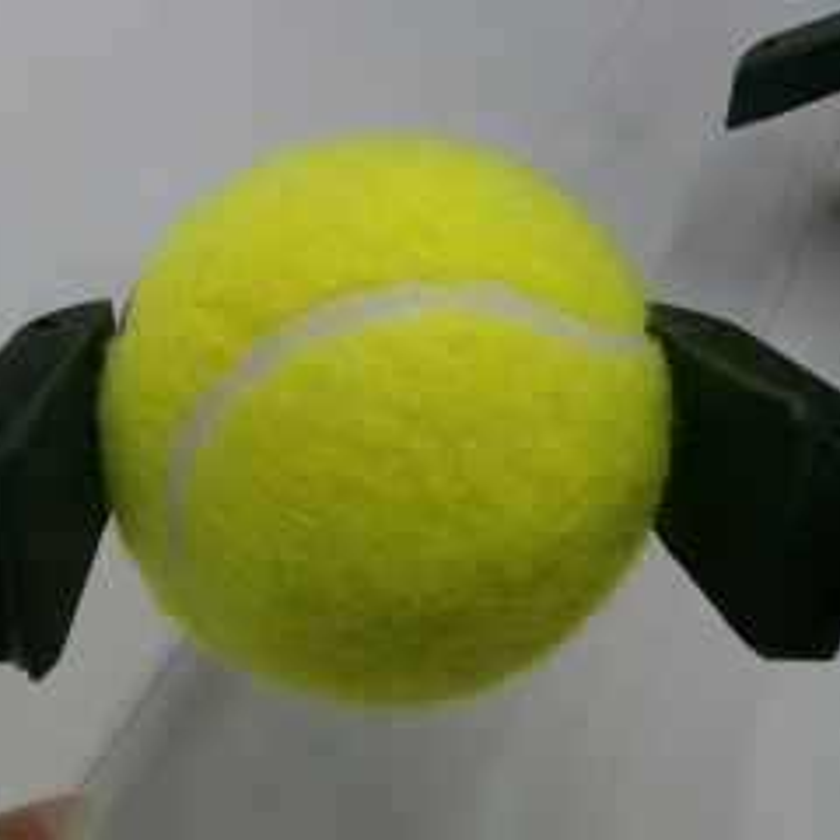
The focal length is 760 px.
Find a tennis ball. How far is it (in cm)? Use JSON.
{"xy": [386, 411], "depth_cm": 7.6}
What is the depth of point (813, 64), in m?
0.216
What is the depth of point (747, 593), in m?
0.086
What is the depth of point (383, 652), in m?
0.083
